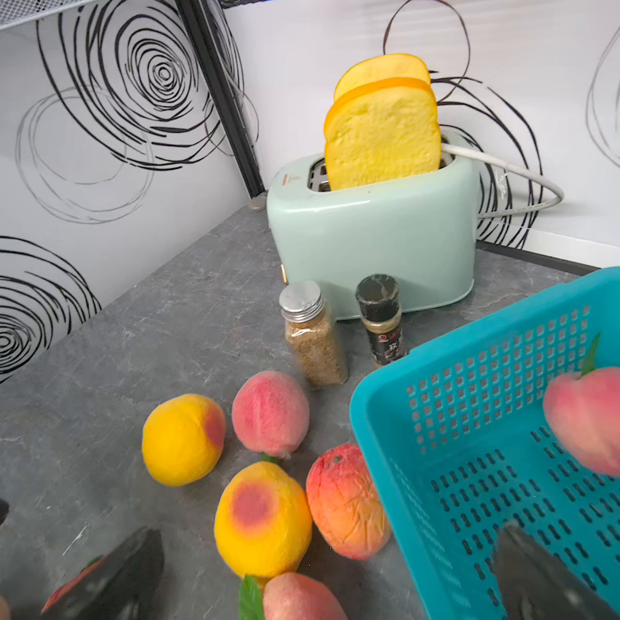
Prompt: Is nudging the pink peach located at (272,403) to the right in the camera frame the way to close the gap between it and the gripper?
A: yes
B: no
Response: A

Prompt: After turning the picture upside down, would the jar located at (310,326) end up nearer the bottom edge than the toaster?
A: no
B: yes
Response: A

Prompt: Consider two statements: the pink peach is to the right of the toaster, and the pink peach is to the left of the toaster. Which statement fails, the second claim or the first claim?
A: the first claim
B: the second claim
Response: A

